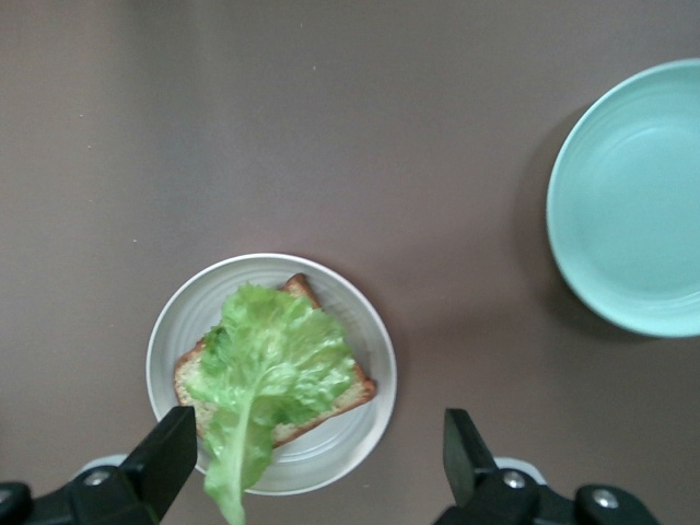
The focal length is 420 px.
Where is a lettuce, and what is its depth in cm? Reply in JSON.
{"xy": [278, 361], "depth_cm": 31.3}
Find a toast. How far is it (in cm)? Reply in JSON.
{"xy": [361, 393], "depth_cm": 33.5}
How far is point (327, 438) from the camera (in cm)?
35.6
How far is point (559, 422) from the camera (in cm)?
35.6
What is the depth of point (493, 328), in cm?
34.9
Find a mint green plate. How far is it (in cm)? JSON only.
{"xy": [623, 196], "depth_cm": 32.6}
